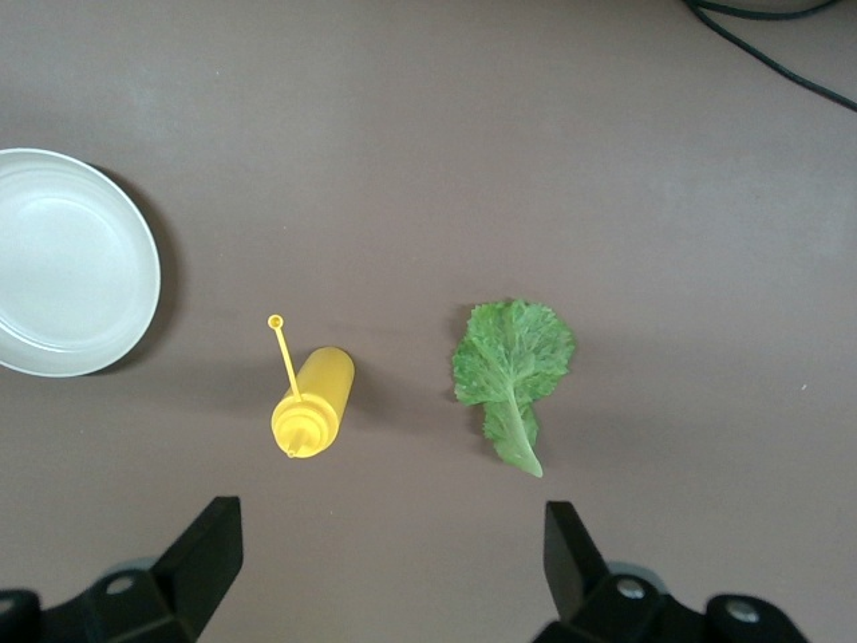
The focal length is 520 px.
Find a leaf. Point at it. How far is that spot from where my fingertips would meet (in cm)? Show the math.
Where the fingertips would meet: at (397, 512), depth: about 16.4 cm
Leaf: at (513, 354), depth: about 49.3 cm
Ahead = object depth - fingertip depth = 49.3 - 16.4 = 32.9 cm
Right of the fingertips: about 8.8 cm
Down from the fingertips: about -3.1 cm
Straight-line distance = sqrt(ahead^2 + right^2 + down^2) = sqrt(32.9^2 + 8.8^2 + (-3.1)^2) = 34.2 cm
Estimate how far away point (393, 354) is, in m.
0.507
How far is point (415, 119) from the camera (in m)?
0.464
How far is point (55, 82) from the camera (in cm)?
44.2
